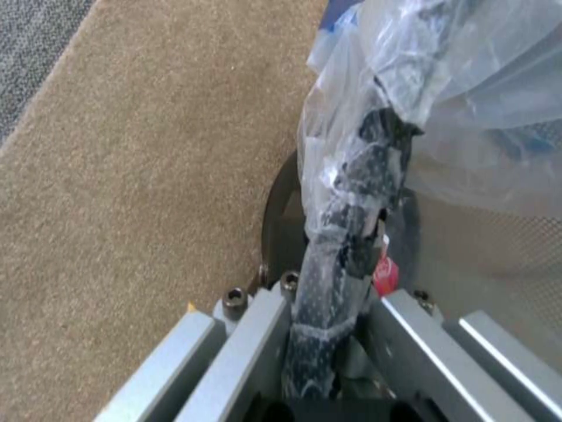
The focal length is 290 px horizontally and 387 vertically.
Q1. Estimate the distance from the camera to the surface at (x=518, y=382). I need it in metres. Round it.
A1. 0.07 m

Q2. Which would the camera see as farther away: the surface at (x=39, y=383) or the surface at (x=292, y=87)?
A2. the surface at (x=292, y=87)

Q3. Estimate depth: the surface at (x=212, y=155). I need it in metres. Round it.
A3. 0.34 m

Q4. need distance the surface at (x=212, y=155) to the surface at (x=518, y=382)
I need it in metres. Round it.
A4. 0.31 m

